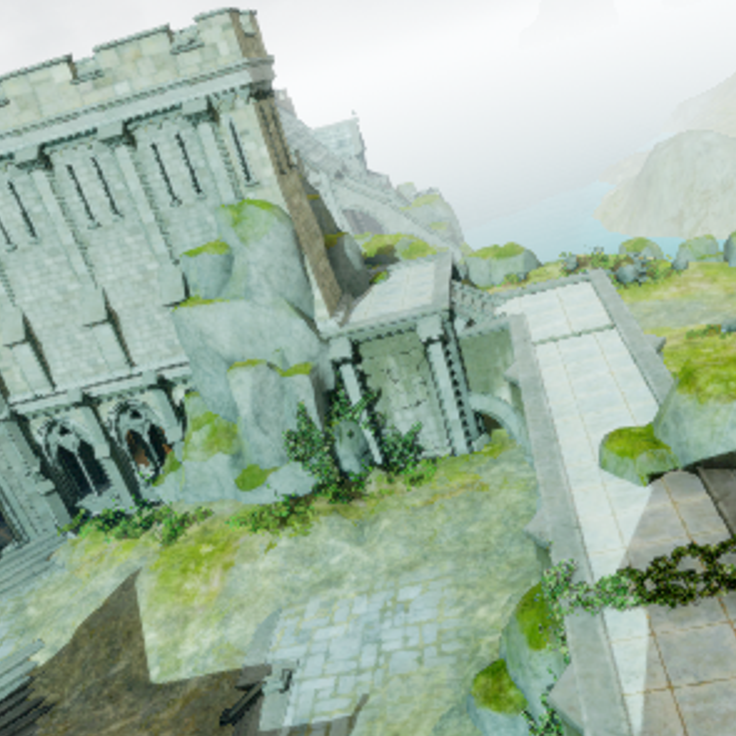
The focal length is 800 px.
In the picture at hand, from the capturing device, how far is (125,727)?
23.8 meters

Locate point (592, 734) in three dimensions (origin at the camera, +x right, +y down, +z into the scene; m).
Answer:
(3.38, 5.52, 11.14)

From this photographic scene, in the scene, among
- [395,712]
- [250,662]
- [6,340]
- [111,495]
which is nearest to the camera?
[395,712]

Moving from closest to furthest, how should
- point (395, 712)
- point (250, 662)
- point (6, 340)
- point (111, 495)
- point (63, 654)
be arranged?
point (395, 712) < point (250, 662) < point (63, 654) < point (6, 340) < point (111, 495)

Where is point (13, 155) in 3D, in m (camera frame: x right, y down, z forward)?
(-12.29, -7.15, 30.38)

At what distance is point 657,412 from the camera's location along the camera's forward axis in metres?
19.1

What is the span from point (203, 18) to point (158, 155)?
15.8ft

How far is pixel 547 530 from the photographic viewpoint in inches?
652

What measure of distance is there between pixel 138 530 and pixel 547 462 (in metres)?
19.4

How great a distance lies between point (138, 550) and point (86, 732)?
792cm

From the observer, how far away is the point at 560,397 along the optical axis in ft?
75.9

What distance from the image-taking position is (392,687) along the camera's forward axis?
809 inches

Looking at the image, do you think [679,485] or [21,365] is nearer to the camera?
[679,485]

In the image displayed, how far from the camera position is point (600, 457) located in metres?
18.9

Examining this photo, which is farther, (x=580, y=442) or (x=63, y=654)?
(x=63, y=654)

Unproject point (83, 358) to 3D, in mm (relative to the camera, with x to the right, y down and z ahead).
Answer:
(-11008, -143, 32551)

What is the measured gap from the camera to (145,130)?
97.1 ft

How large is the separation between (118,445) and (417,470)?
41.1 feet

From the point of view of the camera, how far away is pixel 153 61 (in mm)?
28662

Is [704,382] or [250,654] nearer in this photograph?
[704,382]

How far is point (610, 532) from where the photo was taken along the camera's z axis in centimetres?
1620

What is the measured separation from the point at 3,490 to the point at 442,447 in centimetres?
1814

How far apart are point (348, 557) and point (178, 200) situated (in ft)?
46.5
